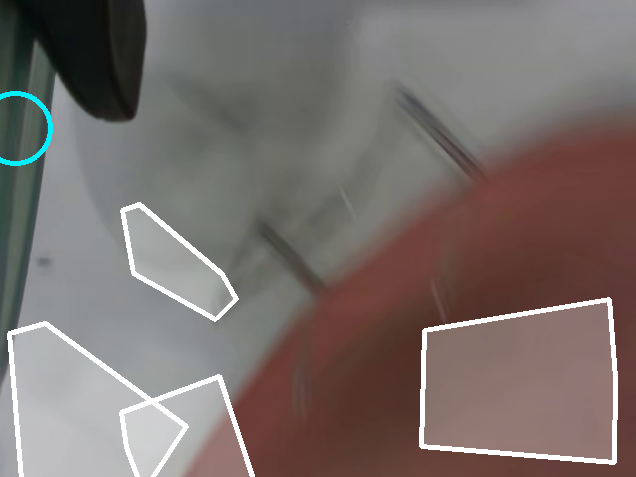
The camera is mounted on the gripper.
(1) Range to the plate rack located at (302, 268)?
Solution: 30.8 centimetres
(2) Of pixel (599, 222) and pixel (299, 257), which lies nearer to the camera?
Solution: pixel (599, 222)
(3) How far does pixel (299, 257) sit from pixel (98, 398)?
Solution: 12.5 centimetres
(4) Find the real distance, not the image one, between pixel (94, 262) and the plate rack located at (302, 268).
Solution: 9.5 centimetres
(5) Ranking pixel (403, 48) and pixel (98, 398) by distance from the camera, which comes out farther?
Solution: pixel (98, 398)
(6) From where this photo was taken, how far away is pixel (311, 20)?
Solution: 27.7 centimetres
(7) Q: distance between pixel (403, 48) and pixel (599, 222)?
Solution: 9.8 centimetres
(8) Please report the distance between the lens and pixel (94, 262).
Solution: 32.5 centimetres
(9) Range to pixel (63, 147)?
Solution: 31.0 centimetres
